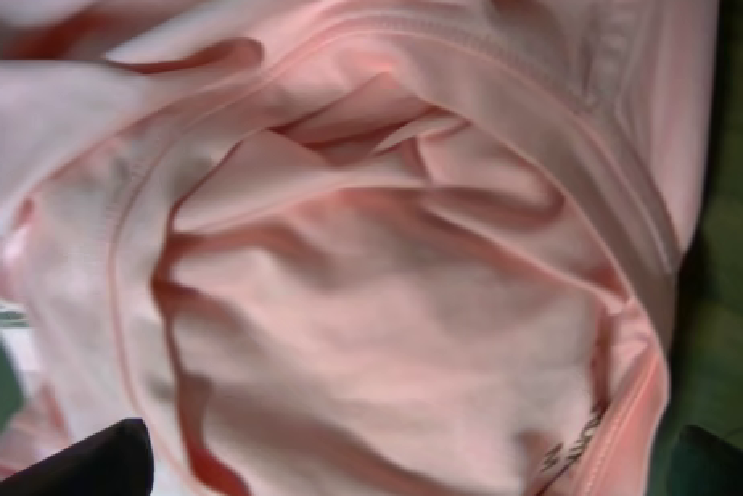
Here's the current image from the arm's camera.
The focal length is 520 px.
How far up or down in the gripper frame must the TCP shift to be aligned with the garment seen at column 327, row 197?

up 3.1cm

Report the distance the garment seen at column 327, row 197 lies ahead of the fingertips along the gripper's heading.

6.5cm

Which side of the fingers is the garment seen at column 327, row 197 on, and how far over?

left 2.3cm

